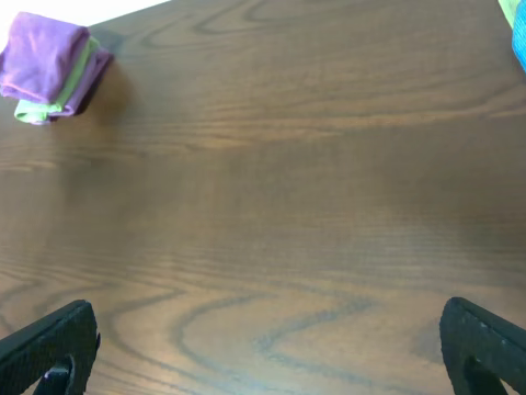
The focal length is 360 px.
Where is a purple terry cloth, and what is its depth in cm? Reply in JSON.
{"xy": [31, 67], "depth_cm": 56.5}
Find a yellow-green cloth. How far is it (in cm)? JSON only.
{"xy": [33, 113], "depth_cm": 59.3}
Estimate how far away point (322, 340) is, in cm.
30.8
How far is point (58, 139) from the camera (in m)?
0.595
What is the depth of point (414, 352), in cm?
27.9
